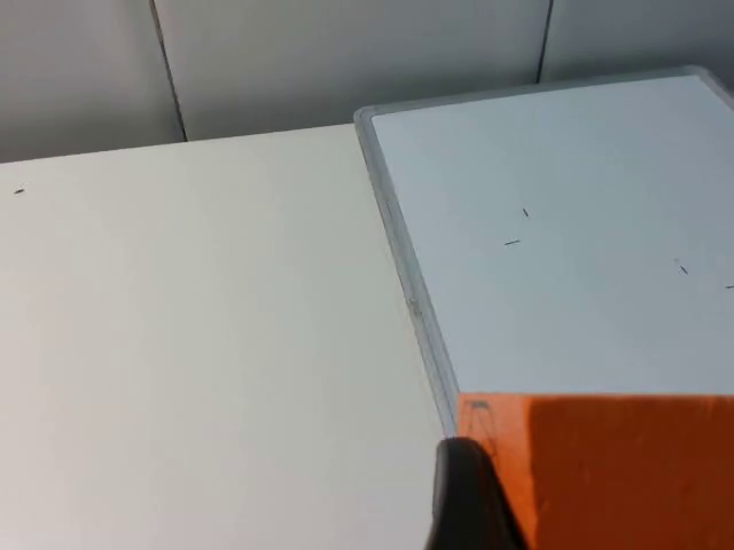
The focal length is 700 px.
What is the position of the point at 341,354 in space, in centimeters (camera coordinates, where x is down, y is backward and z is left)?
(5.1, -53.1, 2.3)

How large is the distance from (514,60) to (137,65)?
1.328 feet

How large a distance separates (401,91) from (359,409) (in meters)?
0.43

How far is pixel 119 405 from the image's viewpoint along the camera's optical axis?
19.92 inches

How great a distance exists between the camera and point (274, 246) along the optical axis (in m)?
0.62

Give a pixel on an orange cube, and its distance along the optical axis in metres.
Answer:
(608, 470), 0.100 metres

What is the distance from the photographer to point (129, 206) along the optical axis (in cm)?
66.7

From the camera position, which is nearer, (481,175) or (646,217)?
(646,217)

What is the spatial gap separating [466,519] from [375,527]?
14.51 inches

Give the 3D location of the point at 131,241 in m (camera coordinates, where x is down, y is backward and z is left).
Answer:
(-0.041, -0.632, 0.214)

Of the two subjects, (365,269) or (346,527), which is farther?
(365,269)

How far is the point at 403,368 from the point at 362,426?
58 mm

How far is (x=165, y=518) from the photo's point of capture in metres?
0.44

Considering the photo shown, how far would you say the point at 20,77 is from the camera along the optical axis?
2.371ft

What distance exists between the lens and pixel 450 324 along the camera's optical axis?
540 mm

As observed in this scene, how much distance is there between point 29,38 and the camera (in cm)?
69.7

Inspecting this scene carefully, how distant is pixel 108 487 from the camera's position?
0.46 metres

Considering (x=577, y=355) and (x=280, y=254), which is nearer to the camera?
(x=577, y=355)
